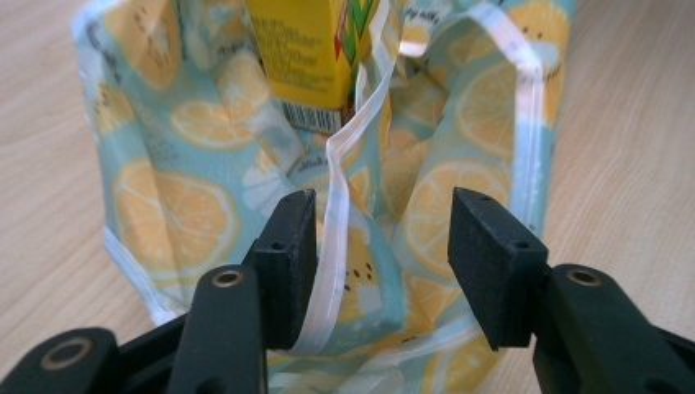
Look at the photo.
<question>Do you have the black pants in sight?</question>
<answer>No.</answer>
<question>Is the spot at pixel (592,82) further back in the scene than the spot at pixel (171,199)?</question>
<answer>Yes.</answer>
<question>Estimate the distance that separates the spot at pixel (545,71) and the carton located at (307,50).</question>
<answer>10.1 cm</answer>
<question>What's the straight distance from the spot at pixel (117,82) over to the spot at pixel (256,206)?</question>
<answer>They're about 8.0 cm apart.</answer>
